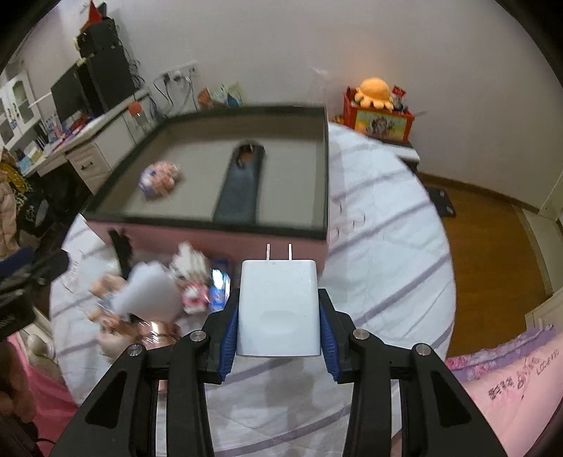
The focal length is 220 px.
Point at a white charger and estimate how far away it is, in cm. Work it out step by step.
Location: (278, 298)
Opposite edges: (238, 301), (318, 300)
Apparent span = √((318 − 238)² + (301 − 300)²) = 80 px
Real span ≈ 3.8 cm
Depth = focal length × real span / apparent span = 220 × 3.8 / 80 = 10.4 cm
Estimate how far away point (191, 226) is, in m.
0.16
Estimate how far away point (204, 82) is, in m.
0.91
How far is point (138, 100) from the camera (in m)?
0.87
